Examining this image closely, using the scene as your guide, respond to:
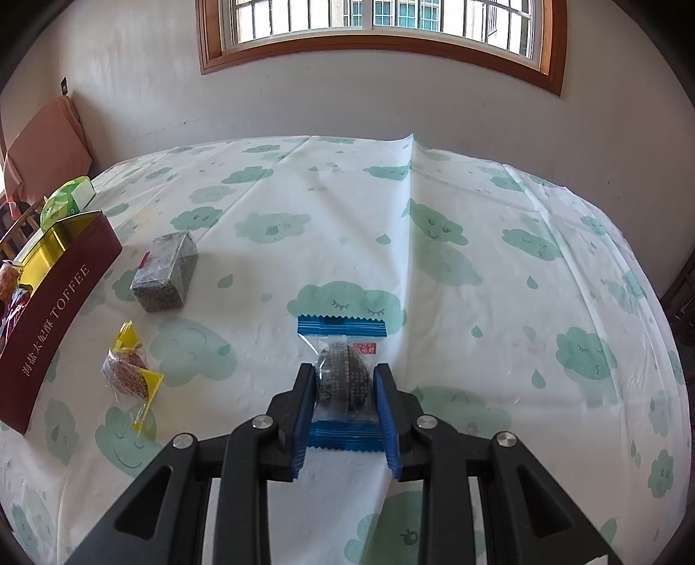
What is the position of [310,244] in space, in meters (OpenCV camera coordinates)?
(-0.024, -0.043, 0.199)

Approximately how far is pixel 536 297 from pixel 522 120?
101.3 centimetres

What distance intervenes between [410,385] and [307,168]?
0.278 meters

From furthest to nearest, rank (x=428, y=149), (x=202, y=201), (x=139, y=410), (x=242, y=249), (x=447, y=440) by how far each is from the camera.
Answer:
1. (x=428, y=149)
2. (x=202, y=201)
3. (x=242, y=249)
4. (x=139, y=410)
5. (x=447, y=440)

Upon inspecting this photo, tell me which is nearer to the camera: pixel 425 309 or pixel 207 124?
pixel 425 309

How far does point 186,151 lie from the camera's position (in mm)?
431

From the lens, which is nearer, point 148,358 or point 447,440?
point 447,440

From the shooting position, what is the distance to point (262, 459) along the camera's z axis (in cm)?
6.2

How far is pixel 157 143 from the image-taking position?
112.0cm

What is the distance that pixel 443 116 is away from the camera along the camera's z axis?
78.2cm

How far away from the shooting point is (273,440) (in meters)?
0.069

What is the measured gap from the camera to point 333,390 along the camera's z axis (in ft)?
0.342

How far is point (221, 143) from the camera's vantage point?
43.2 centimetres

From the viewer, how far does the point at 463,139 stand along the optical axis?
823 millimetres

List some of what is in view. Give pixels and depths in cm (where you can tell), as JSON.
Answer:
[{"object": "tin", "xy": [52, 304]}, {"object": "grey block packet", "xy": [167, 271], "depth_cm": 14.6}, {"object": "yellow-ended candy", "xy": [128, 370], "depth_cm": 10.5}, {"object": "dark round cake", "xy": [342, 373], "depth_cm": 10.6}, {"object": "window", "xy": [382, 26]}]

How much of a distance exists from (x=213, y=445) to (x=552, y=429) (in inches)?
6.39

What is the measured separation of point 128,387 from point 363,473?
128 mm

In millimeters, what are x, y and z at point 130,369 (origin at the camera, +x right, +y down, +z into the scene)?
(-112, 37, 106)
